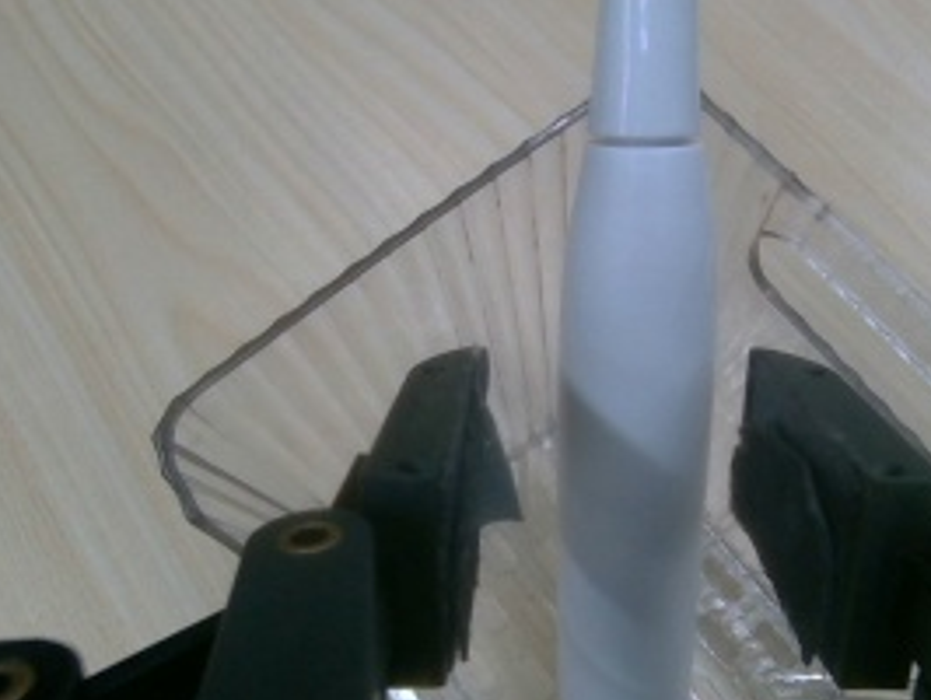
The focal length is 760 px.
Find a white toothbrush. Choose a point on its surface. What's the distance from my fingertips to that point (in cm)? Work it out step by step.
Where the fingertips would meet: pixel (604, 400), depth ≈ 11.2 cm
White toothbrush: pixel (631, 372), depth ≈ 8.8 cm
Forward = object depth − fingertip depth = 8.8 − 11.2 = -2.4 cm
Right of the fingertips ≈ 0.1 cm
Down from the fingertips ≈ -0.5 cm
Straight-line distance = √(forward² + right² + down²) = √((-2.4)² + 0.1² + (-0.5)²) = 2.5 cm
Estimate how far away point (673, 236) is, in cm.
8.5
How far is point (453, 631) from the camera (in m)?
0.075
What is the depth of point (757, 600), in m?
0.194
